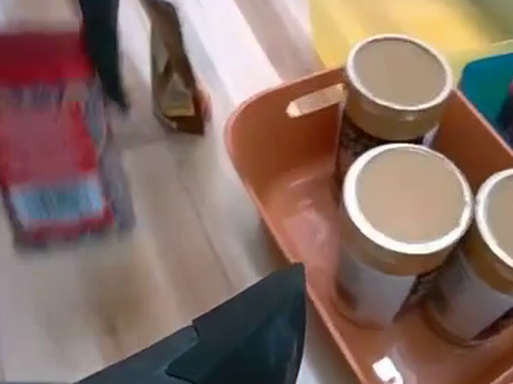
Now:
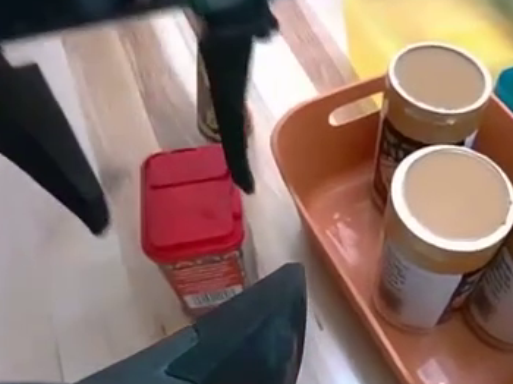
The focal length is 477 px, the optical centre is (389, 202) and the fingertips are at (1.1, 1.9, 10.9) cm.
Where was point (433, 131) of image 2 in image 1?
[391, 127]
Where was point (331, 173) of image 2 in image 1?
[290, 165]
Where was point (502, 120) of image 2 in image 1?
[463, 116]
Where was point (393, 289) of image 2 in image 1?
[349, 287]
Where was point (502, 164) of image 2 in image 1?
[459, 164]
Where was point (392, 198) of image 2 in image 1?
[344, 200]
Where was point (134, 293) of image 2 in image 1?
[83, 295]
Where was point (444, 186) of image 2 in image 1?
[398, 188]
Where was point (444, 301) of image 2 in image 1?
[400, 300]
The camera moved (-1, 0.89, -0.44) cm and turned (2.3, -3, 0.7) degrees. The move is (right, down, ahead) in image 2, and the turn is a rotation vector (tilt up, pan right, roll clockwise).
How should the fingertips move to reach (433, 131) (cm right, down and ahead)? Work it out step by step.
Same point in image 1: (391, 127)
Lens distortion: small
With the camera's turn undone = (391, 127) rotated by (-2.3, 3, -0.7) degrees = (415, 146)
Shift in x = 415 - 433 = -18 px
Pixels from centre = 415 - 389 = 26 px
Depth = (focal length · move right - pixels from centre · move ahead) / shift = (477 · (-1) - 26 · (-0.44)) / (-18) = (-477 - (-11.44)) / (-18) = -465.56 / (-18) = 25.9 cm
Right of the camera = (x - centre x) · depth / focal length = (433 - 389) · 25.9 / 477 = 2.4 cm
Down from the camera = (y - centre y) · depth / focal length = (131 - 202) · 25.9 / 477 = -3.9 cm
From the fingertips = (right, down, depth) - fingertips = (2.4, -3.9, 25.9) - (1.1, 1.9, 10.9) = (1.3, -5.8, 15.0) cm
Between the fingers? no
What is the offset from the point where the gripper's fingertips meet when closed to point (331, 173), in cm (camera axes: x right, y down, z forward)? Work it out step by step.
Same point in image 1: (290, 165)
Lens distortion: small
With the camera's turn undone = (290, 165) rotated by (-2.3, 3, -0.7) degrees = (316, 186)
Shift in x = 316 - 331 = -15 px
Pixels from centre = 316 - 389 = -73 px
Depth = (focal length · move right - pixels from centre · move ahead) / shift = (477 · (-1) - (-73) · (-0.44)) / (-15) = (-477 - 32.12) / (-15) = -509.12 / (-15) = 33.9 cm
Right of the camera = (x - centre x) · depth / focal length = (331 - 389) · 33.9 / 477 = -4.1 cm
Down from the camera = (y - centre y) · depth / focal length = (173 - 202) · 33.9 / 477 = -2.1 cm
From the fingertips = (right, down, depth) - fingertips = (-4.1, -2.1, 33.9) - (1.1, 1.9, 10.9) = (-5.2, -4.0, 23.0) cm
Between the fingers? no
